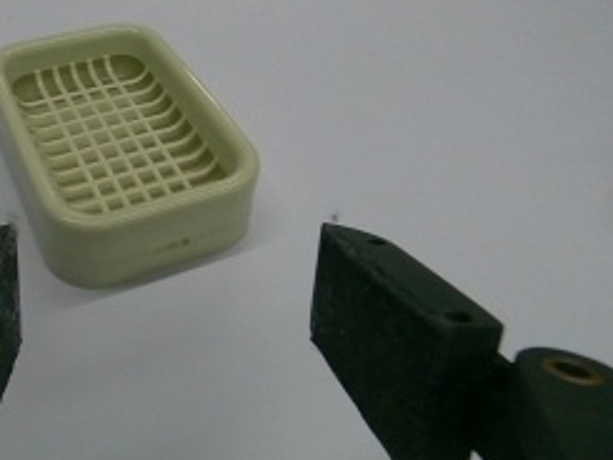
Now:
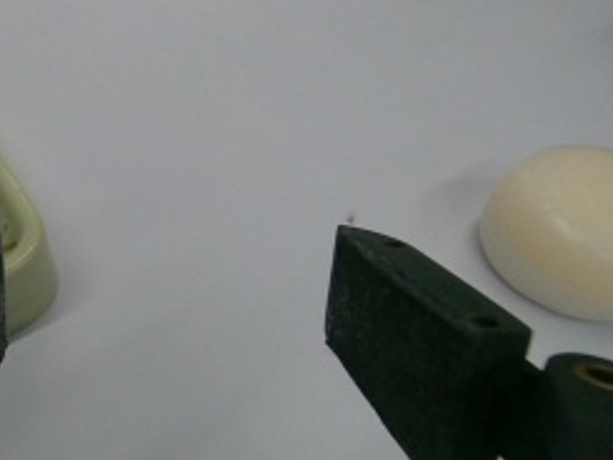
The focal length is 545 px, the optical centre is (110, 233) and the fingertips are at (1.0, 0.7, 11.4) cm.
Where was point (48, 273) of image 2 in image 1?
[249, 204]
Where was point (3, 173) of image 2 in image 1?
[214, 108]
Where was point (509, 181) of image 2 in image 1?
out of view
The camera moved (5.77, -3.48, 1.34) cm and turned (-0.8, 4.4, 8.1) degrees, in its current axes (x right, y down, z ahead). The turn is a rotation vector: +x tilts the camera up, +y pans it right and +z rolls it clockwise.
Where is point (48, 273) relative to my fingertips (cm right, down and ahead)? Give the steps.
Match in image 1: (249, 204)
Lens distortion: small
With the camera's turn undone = (249, 204) rotated by (0.8, -4.4, -8.1) degrees = (200, 181)
Disparity in x = 200 - 48 = 152 px
Pixels from centre = 200 - 110 = 90 px
Depth = (focal length * move right - pixels from centre * move ahead) / disparity = (545 * 5.77 - 90 * 1.34) / 152 = (3144.65 - 120.6) / 152 = 3024.05 / 152 = 19.9 cm
Right of the camera = (x - centre x) * depth / focal length = (48 - 110) * 19.9 / 545 = -2.3 cm
Down from the camera = (y - centre y) * depth / focal length = (273 - 233) * 19.9 / 545 = 1.5 cm
Offset = (right, down, depth) - fingertips = (-2.3, 1.5, 19.9) - (1.0, 0.7, 11.4) = (-3.3, 0.8, 8.5) cm
Would the fingertips close on that exact spot? no
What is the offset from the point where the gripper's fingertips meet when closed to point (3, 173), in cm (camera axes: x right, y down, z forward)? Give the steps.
Match in image 1: (214, 108)
Lens distortion: small
With the camera's turn undone = (214, 108) rotated by (0.8, -4.4, -8.1) degrees = (153, 91)
Disparity in x = 153 - 3 = 150 px
Pixels from centre = 153 - 110 = 43 px
Depth = (focal length * move right - pixels from centre * move ahead) / disparity = (545 * 5.77 - 43 * 1.34) / 150 = (3144.65 - 57.62) / 150 = 3087.03 / 150 = 20.6 cm
Right of the camera = (x - centre x) * depth / focal length = (3 - 110) * 20.6 / 545 = -4.0 cm
Down from the camera = (y - centre y) * depth / focal length = (173 - 233) * 20.6 / 545 = -2.3 cm
Offset = (right, down, depth) - fingertips = (-4.0, -2.3, 20.6) - (1.0, 0.7, 11.4) = (-5.0, -3.0, 9.2) cm
Would the fingertips close on that exact spot? no
